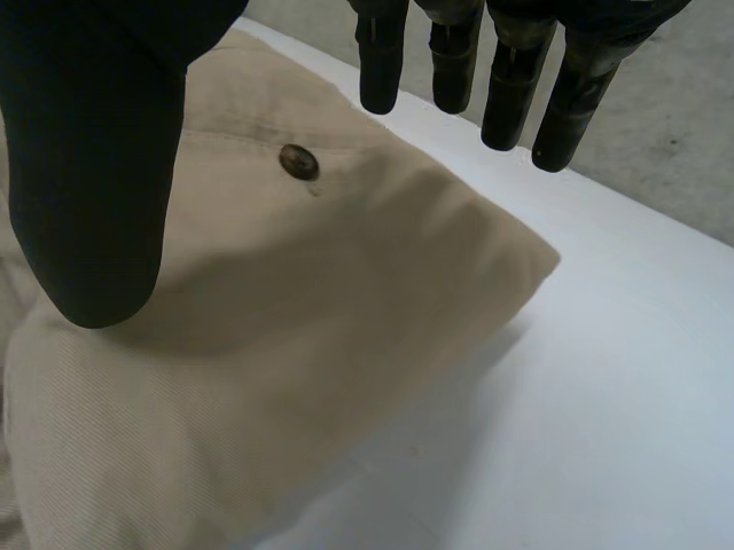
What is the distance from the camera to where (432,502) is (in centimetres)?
17.4

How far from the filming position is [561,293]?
314mm

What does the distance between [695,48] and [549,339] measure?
43.3 centimetres

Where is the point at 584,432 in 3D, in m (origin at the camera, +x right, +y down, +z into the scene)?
(0.107, 0.078, 0.217)

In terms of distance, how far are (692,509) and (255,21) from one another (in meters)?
0.941

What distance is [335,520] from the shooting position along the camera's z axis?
161 mm

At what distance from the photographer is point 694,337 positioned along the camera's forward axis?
0.315m

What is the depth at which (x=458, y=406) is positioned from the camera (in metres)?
0.211

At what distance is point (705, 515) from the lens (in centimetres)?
19.4

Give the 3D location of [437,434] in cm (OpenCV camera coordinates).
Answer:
(3.3, 7.1, 19.7)

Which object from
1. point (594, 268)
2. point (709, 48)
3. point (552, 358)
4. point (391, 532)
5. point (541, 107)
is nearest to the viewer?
point (391, 532)

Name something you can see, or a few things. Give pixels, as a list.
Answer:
- cloth [287, 366]
- dark button [299, 162]

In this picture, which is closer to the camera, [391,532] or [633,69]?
[391,532]

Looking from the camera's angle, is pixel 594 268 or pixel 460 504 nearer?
pixel 460 504

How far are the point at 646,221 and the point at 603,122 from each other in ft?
0.461

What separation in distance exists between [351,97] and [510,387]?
0.470 m

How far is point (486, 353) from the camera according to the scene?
9.63 inches

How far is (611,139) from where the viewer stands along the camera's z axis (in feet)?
1.835
